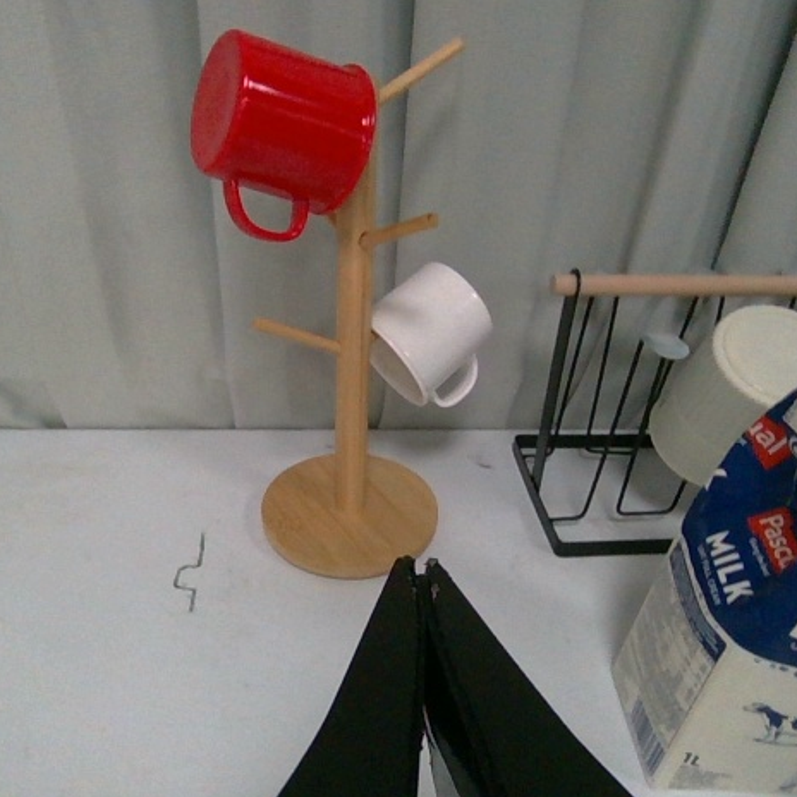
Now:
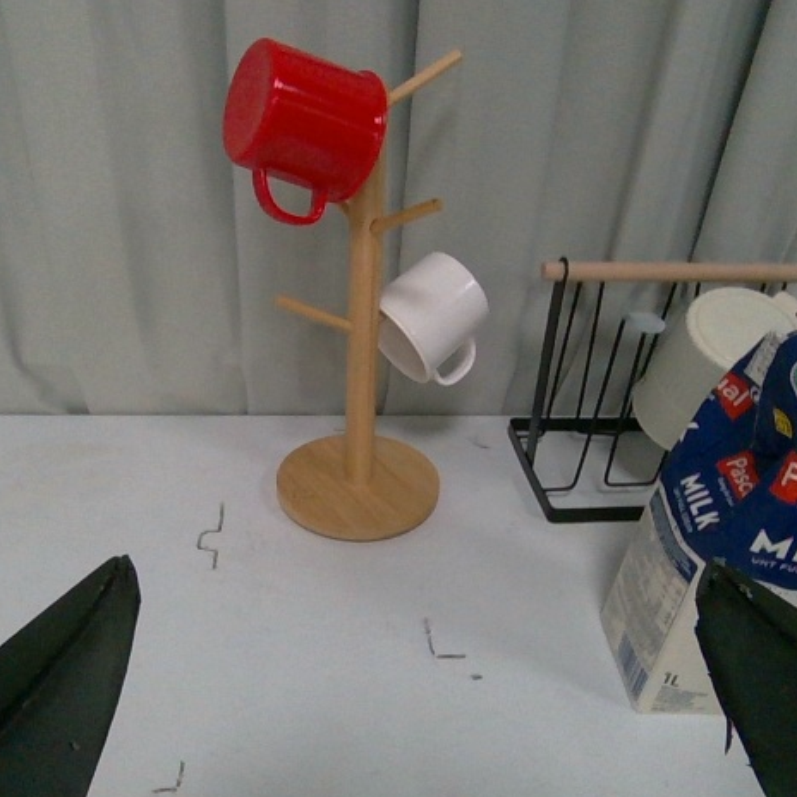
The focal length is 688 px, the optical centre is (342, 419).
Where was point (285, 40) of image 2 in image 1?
[260, 29]
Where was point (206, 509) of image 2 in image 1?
[186, 540]
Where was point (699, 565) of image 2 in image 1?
[728, 644]
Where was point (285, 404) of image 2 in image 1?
[274, 419]
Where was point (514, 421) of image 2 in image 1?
[519, 438]
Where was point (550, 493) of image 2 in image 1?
[558, 524]
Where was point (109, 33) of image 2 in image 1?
[67, 20]
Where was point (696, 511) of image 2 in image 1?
[725, 578]
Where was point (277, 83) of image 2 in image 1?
[247, 82]
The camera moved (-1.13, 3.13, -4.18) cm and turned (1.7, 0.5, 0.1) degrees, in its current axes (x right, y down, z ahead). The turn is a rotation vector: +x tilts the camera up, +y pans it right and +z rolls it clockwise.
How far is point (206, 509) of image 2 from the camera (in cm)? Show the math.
In image 1: (186, 540)
Lens distortion: small
With the camera's turn undone = (186, 540) rotated by (-1.7, -0.5, -0.1) degrees = (179, 562)
Disparity in y = 562 - 509 = 53 px
Pixels from centre = 562 - 419 = 143 px
Depth = (focal length * move down - pixels from centre * move ahead) / disparity = (688 * 3.13 - 143 * (-4.18)) / 53 = (2153.44 - (-597.74)) / 53 = 2751.18 / 53 = 51.9 cm
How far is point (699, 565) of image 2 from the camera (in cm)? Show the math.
In image 1: (728, 644)
Lens distortion: small
With the camera's turn undone = (728, 644) rotated by (-1.7, -0.5, -0.1) degrees = (724, 665)
Disparity in y = 665 - 565 = 100 px
Pixels from centre = 665 - 419 = 246 px
Depth = (focal length * move down - pixels from centre * move ahead) / disparity = (688 * 3.13 - 246 * (-4.18)) / 100 = (2153.44 - (-1028.28)) / 100 = 3181.72 / 100 = 31.8 cm
